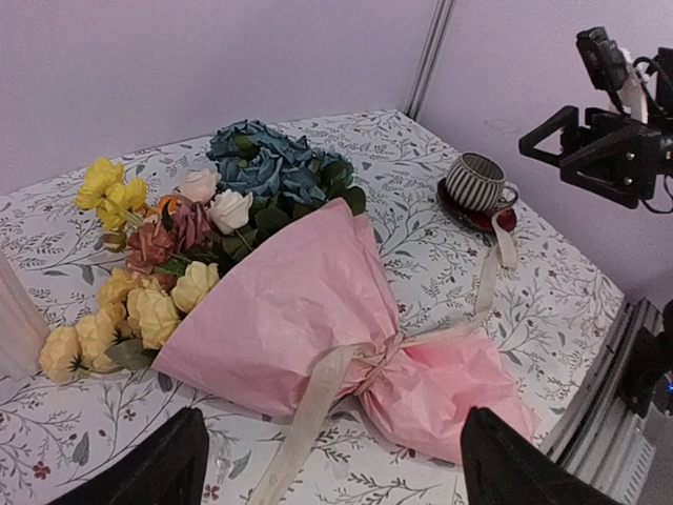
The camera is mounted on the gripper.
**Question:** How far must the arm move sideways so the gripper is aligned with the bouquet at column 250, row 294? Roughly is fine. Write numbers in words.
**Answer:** Left seven centimetres.

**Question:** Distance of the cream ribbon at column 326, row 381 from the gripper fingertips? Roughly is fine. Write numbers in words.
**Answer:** Seventeen centimetres.

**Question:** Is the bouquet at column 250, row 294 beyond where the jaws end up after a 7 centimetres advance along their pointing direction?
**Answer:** Yes.

